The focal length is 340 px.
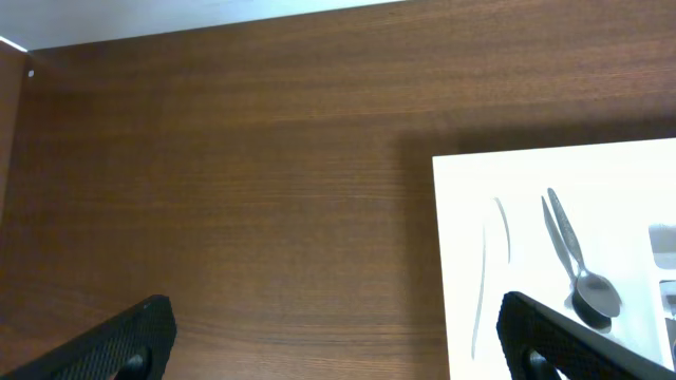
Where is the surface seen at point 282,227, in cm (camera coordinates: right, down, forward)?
(-6.9, 4.4, 41.5)

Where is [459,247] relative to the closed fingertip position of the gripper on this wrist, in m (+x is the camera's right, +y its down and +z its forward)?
(0.131, 0.027, 0.274)

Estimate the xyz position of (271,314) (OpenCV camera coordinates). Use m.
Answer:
(-0.079, 0.144, 0.401)

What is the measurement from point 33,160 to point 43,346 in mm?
265

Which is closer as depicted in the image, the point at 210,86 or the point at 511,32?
the point at 511,32

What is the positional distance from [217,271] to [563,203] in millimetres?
401

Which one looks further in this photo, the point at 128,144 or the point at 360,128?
the point at 128,144

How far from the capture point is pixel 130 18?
1.536ft

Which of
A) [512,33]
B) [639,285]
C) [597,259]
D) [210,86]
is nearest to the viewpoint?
[639,285]

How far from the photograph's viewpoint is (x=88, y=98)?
50.3 centimetres

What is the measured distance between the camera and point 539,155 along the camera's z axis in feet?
1.069

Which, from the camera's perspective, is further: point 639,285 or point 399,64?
point 399,64

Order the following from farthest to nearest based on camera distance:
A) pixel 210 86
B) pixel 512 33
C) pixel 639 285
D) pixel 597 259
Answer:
pixel 210 86, pixel 512 33, pixel 597 259, pixel 639 285

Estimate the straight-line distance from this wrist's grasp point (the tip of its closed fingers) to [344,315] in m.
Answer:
0.309

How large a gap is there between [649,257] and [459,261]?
0.165 m

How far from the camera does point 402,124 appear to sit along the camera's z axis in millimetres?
407

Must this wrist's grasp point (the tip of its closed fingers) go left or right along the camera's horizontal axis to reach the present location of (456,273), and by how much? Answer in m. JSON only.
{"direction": "right", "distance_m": 0.113}

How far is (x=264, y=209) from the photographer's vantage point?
423 mm

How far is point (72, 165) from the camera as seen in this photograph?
49.0cm

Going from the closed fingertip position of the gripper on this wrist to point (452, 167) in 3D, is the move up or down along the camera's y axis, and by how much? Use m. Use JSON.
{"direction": "up", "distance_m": 0.057}

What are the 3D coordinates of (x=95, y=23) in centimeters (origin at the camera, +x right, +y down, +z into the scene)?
(-34.4, -23.6, 47.8)

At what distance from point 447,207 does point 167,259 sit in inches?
13.74

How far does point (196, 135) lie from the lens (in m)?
0.457

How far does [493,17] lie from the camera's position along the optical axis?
40.6 cm

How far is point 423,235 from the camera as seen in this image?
38.3 centimetres

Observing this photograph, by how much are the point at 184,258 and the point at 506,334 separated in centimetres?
42.1

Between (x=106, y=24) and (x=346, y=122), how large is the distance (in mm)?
377
